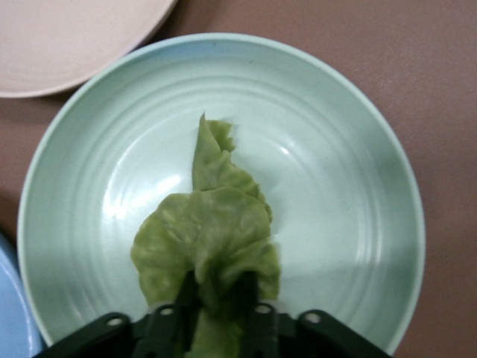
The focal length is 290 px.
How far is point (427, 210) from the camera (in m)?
0.153
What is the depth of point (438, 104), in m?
0.153
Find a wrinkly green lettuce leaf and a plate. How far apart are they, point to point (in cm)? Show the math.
Wrinkly green lettuce leaf: at (211, 230), depth ≈ 13.4 cm
Plate: at (326, 159), depth ≈ 14.9 cm
Offset across the image ≈ 6.8 cm
Depth offset = 14.9 − 13.4 = 1.5 cm
Total distance = √(offset across the image² + depth offset²) = √(6.8² + 1.5²) = 7.0 cm
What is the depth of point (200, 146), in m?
0.146
